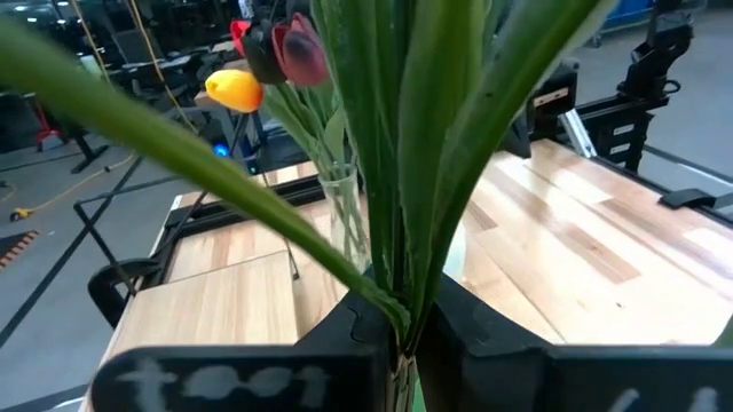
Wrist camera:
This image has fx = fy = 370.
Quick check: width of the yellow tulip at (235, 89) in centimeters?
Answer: About 2.9 centimeters, judging by the image.
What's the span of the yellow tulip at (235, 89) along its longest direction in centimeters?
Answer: 4.5 centimeters, roughly.
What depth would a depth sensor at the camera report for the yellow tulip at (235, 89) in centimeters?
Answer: About 28.2 centimeters.
